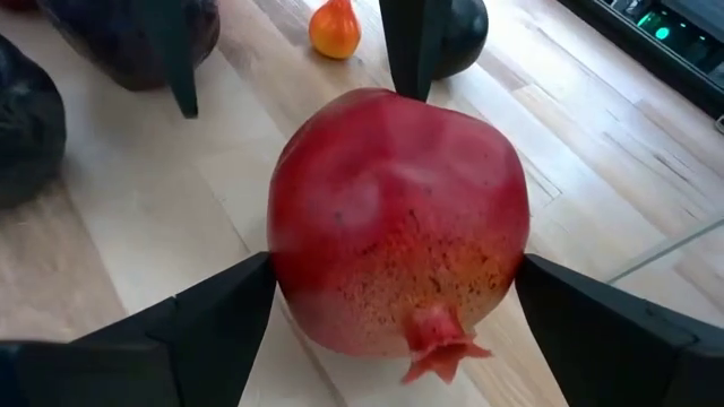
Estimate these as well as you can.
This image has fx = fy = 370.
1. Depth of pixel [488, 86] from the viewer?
Roughly 26.5 centimetres.
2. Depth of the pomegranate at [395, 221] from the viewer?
Roughly 7.9 centimetres.
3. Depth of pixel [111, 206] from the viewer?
Roughly 13.3 centimetres.
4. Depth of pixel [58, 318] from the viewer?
Roughly 10.9 centimetres.
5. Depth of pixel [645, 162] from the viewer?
Roughly 27.2 centimetres.
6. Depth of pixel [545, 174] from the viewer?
Roughly 22.5 centimetres.
